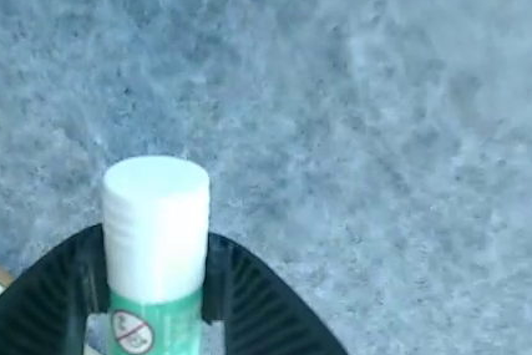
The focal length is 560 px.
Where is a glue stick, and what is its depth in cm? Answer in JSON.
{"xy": [156, 201], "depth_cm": 10.8}
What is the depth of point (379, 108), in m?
0.170
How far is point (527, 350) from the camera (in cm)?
19.3
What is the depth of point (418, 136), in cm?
17.2
